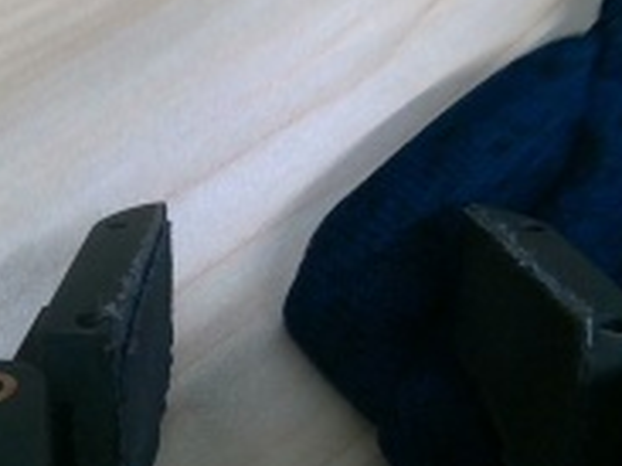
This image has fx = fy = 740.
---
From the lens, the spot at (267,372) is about 120 millimeters away.
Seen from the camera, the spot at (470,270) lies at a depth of 96 millimeters.
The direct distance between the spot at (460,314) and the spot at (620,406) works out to 28 millimeters.
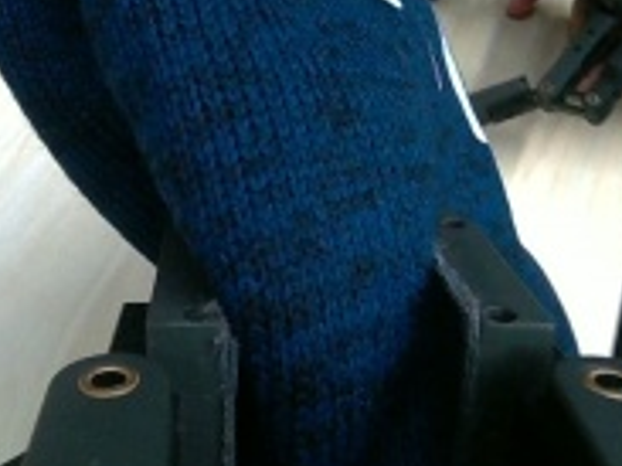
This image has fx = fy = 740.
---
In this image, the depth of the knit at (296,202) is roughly 84 millimeters.
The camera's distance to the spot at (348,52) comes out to 96 millimeters.
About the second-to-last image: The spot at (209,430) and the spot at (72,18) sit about 79 millimeters from each other.
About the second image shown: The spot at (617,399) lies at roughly 72 millimeters from the camera.
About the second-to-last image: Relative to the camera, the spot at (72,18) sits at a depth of 135 millimeters.
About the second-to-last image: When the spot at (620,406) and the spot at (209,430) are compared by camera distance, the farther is the spot at (209,430).
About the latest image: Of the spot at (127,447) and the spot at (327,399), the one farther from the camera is the spot at (327,399).
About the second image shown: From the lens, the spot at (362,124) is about 92 millimeters away.
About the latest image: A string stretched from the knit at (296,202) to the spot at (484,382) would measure 28 millimeters.
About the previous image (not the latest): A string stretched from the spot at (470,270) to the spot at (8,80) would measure 87 millimeters.
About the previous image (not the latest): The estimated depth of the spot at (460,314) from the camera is 98 millimeters.
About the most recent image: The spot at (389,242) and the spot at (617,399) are 30 millimeters apart.
